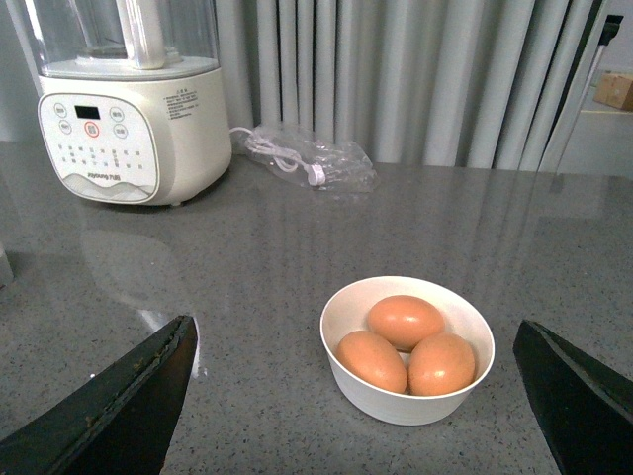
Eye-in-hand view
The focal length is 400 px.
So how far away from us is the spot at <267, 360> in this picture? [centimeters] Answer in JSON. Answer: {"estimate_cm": 30.6}
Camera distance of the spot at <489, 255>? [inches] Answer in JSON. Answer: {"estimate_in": 17.4}
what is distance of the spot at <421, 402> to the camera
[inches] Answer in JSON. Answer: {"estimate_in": 9.1}
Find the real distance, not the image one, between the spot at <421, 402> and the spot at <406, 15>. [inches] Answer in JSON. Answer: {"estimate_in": 22.5}
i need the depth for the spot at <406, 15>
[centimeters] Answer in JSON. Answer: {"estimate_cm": 59.1}
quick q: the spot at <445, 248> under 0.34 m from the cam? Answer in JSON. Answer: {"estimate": false}
